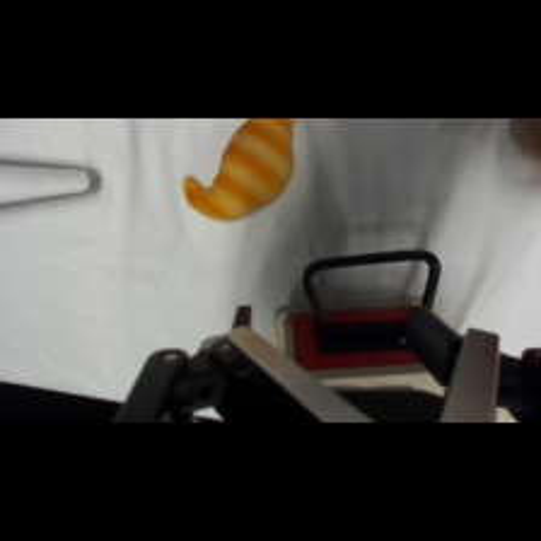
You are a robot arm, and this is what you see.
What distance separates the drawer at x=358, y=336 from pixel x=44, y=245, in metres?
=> 0.295 m
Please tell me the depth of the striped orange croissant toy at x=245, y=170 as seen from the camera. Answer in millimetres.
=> 220 mm
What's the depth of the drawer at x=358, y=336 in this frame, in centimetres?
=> 23.7 cm
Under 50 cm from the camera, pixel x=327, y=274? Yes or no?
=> yes
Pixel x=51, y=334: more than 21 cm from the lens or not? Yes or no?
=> yes
